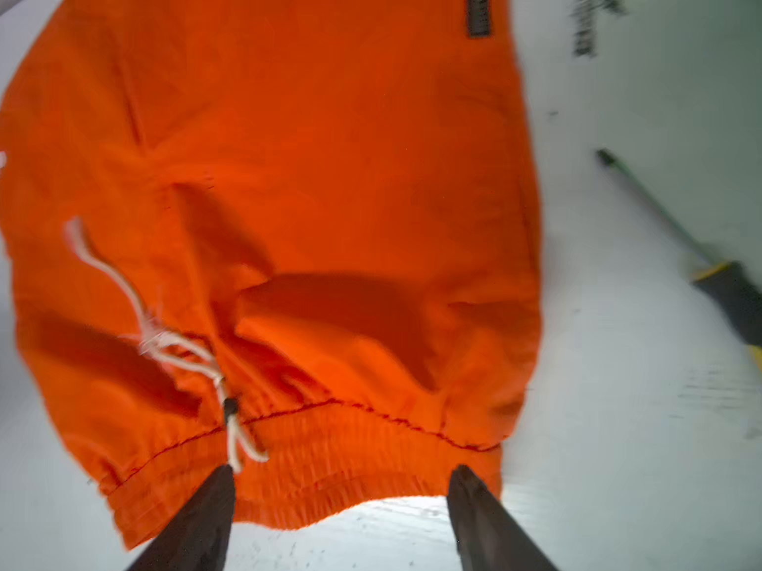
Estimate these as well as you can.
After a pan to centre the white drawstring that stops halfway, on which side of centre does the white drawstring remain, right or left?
Left.
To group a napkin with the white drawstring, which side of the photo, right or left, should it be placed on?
Left.
